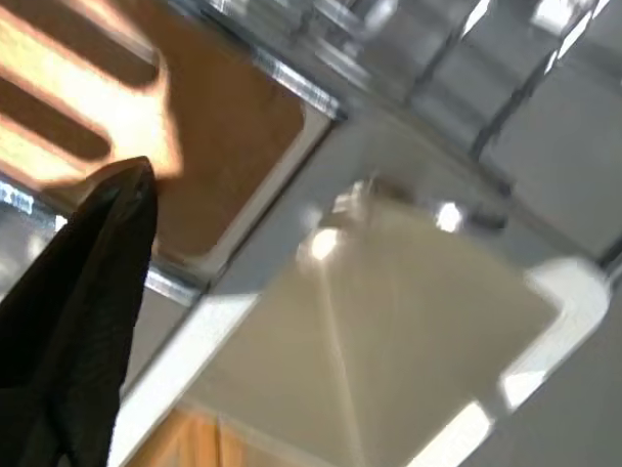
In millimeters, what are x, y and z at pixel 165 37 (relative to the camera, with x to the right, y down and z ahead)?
(-27, -37, 125)

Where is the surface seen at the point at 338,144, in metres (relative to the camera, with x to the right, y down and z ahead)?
(0.005, -0.017, 0.125)

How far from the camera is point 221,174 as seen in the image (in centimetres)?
13.0

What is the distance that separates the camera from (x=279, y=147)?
0.421ft

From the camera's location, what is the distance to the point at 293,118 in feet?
0.41

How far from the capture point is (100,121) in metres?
0.13

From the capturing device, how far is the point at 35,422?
0.07 metres

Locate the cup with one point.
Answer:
(563, 295)

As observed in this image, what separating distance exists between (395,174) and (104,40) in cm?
6.0

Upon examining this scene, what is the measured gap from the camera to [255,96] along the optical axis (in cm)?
12.5

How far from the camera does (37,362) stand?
0.262ft

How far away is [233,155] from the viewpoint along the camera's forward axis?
5.07 inches

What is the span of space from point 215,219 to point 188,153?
1.4 centimetres
